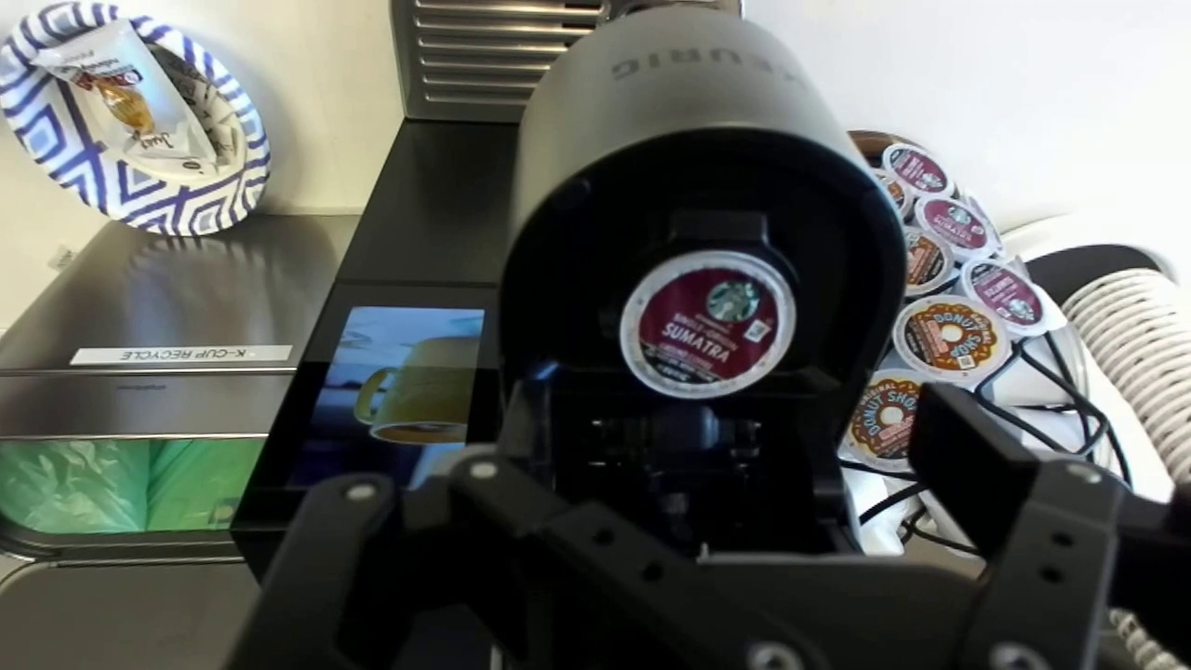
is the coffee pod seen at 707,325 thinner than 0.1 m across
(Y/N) Y
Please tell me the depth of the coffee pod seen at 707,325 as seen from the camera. 20 cm
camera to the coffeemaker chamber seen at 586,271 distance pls 19 cm
